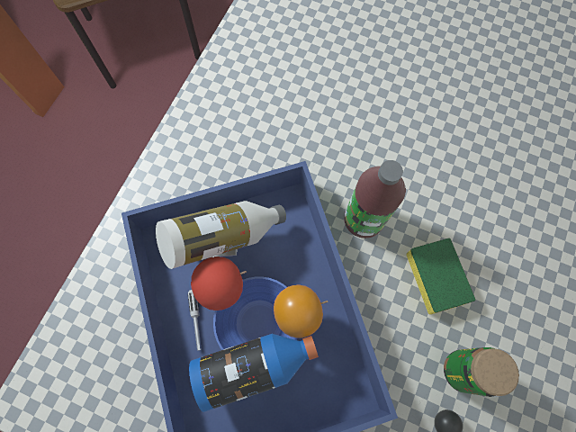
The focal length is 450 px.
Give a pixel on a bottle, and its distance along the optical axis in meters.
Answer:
[375,199], 0.621 meters

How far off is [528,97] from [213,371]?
752mm

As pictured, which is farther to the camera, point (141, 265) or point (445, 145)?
point (445, 145)

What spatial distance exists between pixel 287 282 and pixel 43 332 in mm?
393

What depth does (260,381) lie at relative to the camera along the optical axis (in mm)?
590

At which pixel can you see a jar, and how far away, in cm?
[481,372], 58.9 cm

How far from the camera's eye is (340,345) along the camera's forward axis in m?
0.71

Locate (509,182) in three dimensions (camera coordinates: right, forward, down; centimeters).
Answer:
(39.5, 80.3, -6.0)

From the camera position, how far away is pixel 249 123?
833 mm

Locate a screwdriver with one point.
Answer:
[194,315]

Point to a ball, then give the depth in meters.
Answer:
(448, 421), 0.643 meters

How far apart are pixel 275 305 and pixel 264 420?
18.5cm

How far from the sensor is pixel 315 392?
68.5cm

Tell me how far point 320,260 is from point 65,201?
1.35 metres

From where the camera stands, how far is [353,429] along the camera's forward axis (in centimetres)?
60.4

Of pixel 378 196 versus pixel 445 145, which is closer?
pixel 378 196

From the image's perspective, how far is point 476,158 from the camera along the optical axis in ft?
2.68

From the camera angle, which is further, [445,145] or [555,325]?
[445,145]

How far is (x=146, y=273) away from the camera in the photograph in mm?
709

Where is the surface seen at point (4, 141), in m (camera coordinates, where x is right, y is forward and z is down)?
(-1.144, 1.815, -0.299)

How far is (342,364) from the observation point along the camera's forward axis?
2.293 ft
